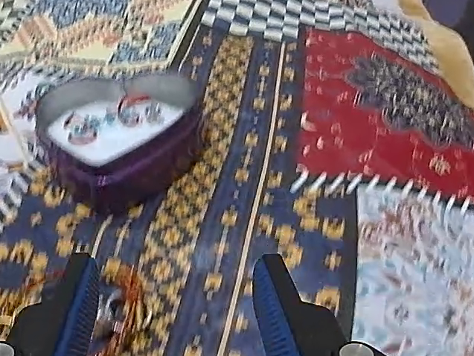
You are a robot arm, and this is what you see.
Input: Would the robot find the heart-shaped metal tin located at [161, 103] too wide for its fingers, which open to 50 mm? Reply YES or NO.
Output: YES.
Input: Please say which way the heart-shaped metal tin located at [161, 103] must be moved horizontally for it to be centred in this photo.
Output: Right.
